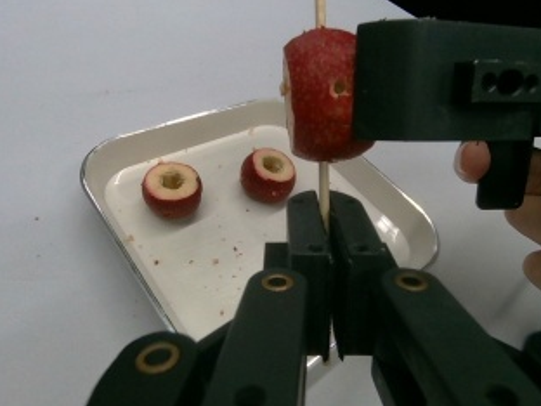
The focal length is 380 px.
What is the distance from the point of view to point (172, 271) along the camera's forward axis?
0.574 feet

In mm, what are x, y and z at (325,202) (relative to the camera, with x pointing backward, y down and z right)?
(-93, 0, 14)

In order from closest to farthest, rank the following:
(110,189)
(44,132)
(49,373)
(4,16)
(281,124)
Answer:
(49,373), (110,189), (44,132), (281,124), (4,16)

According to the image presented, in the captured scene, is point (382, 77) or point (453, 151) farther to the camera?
point (453, 151)

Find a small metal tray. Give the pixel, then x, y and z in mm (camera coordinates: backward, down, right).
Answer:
(117, 153), at (-204, -27, -82)

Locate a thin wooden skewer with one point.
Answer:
(323, 184)

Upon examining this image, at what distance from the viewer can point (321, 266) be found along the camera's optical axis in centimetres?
7.7

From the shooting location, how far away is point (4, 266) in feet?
0.539

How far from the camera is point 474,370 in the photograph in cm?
4.8

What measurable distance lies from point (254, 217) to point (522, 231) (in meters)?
0.124

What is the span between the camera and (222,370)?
0.167ft

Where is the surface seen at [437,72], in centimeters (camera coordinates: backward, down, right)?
(-7.2, -2.6, 3.3)

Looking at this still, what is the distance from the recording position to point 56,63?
0.267m

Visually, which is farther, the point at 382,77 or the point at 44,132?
the point at 44,132

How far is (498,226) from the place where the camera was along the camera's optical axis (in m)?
0.247

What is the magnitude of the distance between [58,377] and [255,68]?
260 millimetres

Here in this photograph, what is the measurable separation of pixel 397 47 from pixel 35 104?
0.777 feet

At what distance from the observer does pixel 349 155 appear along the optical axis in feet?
0.254

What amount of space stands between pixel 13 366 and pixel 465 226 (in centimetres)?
24.8
